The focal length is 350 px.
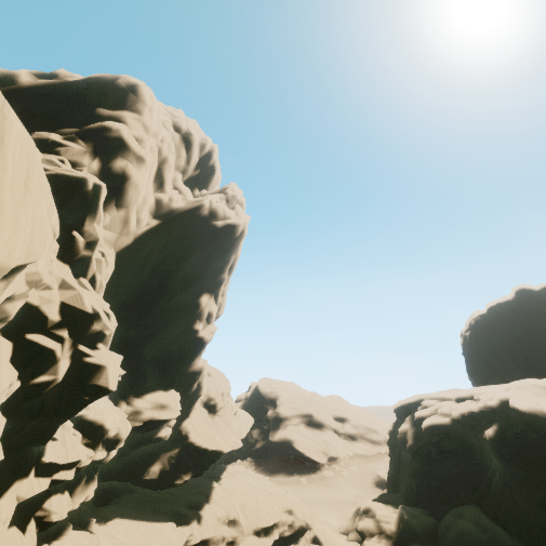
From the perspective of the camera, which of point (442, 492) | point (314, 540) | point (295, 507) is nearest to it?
point (442, 492)

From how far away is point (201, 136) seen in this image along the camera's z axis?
3536cm

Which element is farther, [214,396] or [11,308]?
[214,396]

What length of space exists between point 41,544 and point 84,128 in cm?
2522

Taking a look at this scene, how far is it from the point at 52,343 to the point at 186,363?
25.2 meters

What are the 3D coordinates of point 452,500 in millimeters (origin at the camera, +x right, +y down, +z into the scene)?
(15619, 19896, 32908)

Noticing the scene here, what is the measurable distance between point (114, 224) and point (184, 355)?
58.6ft

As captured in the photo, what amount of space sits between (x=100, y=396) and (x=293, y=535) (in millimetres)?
39641

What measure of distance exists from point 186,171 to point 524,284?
4496 centimetres

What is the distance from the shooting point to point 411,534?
101 ft

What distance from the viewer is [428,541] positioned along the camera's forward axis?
3012 centimetres

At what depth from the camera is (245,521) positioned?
38214 millimetres

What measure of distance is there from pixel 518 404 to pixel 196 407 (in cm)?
3201

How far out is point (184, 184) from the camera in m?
35.1

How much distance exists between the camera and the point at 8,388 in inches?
435

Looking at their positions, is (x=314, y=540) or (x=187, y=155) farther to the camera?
(x=314, y=540)

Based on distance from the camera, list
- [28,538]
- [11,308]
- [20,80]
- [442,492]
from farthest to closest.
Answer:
[442,492] > [20,80] > [28,538] > [11,308]

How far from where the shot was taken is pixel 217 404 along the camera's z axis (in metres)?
45.5

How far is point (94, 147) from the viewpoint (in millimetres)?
20886

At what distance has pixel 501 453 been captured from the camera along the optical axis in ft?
90.8

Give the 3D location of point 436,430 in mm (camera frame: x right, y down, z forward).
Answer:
(15959, 15502, 36488)

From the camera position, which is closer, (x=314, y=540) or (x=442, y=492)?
(x=442, y=492)

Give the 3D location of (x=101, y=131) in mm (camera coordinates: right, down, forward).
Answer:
(-11411, -9383, 21583)
